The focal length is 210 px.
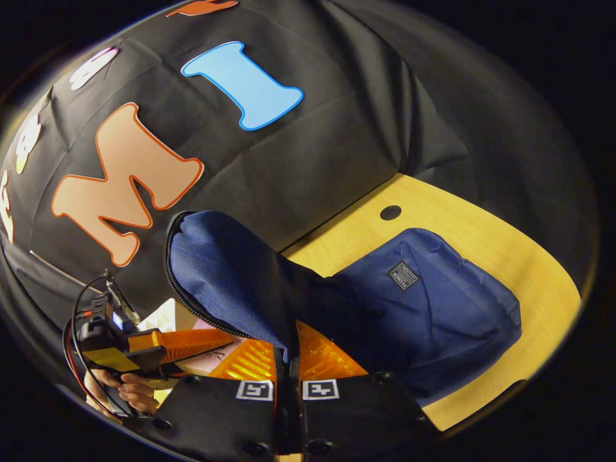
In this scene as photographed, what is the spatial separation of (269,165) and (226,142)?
10.6 cm

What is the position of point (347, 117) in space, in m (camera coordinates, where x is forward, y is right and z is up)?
(0.399, 0.096, 0.296)

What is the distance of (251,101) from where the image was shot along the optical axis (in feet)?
1.092

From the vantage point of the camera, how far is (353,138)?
43.0cm

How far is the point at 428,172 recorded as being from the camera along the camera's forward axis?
1.679 ft

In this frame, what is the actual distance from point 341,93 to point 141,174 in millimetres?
480

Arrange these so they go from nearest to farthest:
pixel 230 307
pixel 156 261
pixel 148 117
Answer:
pixel 230 307
pixel 148 117
pixel 156 261

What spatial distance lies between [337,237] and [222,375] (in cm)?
44.0

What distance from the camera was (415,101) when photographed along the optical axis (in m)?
0.387

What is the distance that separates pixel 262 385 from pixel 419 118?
64.0 centimetres

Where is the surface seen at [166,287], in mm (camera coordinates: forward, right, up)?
(437, -378, -173)

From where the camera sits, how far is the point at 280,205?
0.450 meters

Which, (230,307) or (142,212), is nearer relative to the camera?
(230,307)

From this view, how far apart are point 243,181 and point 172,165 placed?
0.157m

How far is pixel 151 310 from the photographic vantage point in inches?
17.77

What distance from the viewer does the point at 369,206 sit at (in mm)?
512

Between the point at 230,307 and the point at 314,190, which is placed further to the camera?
the point at 314,190

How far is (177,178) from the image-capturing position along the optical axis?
1.119 ft

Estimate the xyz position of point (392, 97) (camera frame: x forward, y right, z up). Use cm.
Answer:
(38.3, 22.3, 38.3)

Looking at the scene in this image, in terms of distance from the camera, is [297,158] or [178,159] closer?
[178,159]

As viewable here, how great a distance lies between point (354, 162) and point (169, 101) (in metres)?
0.453

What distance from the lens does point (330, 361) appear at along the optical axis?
8.6 cm

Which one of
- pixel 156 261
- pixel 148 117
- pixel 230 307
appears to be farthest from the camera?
pixel 156 261
